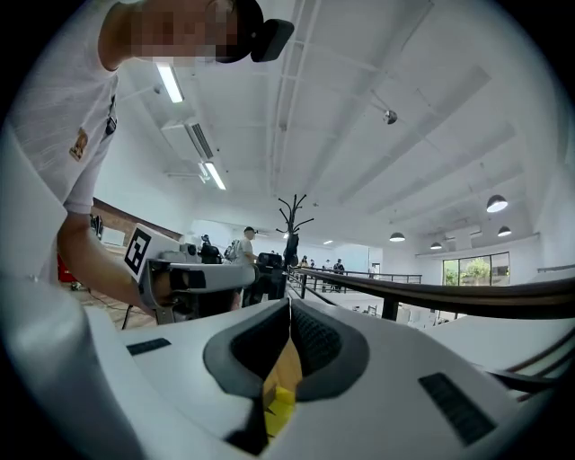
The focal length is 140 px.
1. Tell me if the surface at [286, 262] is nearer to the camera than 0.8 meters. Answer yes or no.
No
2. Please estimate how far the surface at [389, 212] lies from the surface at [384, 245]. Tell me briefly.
Looks like 1.68 meters.
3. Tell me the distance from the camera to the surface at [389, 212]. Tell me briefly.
About 5.16 meters.
